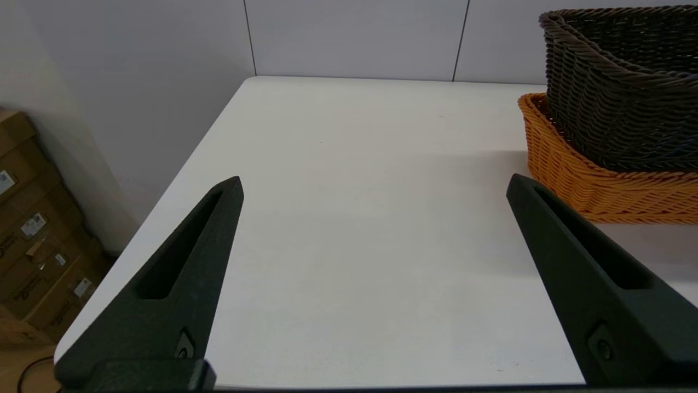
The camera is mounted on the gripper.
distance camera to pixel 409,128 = 564 mm
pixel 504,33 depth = 652 mm
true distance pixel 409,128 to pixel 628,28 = 300 mm
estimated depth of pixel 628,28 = 430 mm
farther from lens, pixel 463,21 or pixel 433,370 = pixel 463,21
